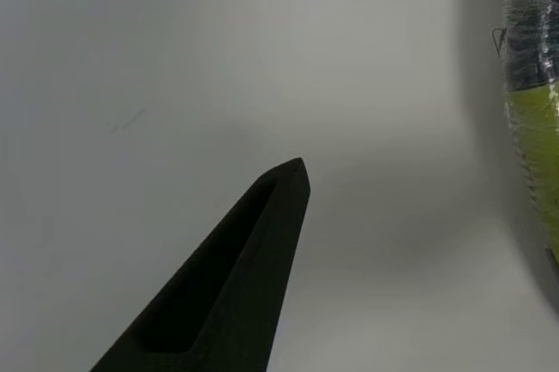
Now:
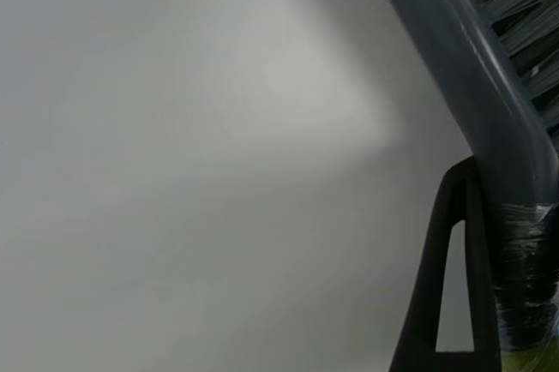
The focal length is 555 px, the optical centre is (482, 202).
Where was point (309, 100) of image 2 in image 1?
out of view
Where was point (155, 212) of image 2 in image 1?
out of view
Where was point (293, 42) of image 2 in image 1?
out of view
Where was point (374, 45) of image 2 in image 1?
out of view
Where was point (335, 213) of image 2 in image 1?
out of view
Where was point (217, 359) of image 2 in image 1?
out of view
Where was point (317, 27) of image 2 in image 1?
out of view
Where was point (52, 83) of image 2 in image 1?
out of view
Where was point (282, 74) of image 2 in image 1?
out of view
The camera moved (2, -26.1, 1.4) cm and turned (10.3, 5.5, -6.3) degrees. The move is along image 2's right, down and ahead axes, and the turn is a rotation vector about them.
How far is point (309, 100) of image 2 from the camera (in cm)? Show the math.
In image 1: out of view, so can't triangulate
Depth ≈ 14.3 cm
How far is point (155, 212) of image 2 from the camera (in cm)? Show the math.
In image 1: out of view, so can't triangulate
Depth ≈ 14.2 cm
